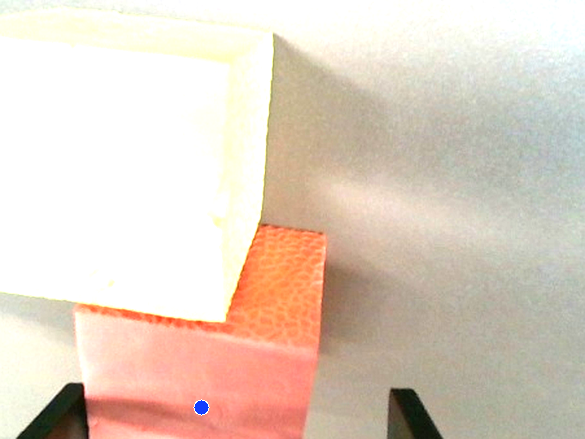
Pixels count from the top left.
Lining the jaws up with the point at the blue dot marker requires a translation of 1 cm left and 2 cm up.
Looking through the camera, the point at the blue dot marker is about 13 cm away.
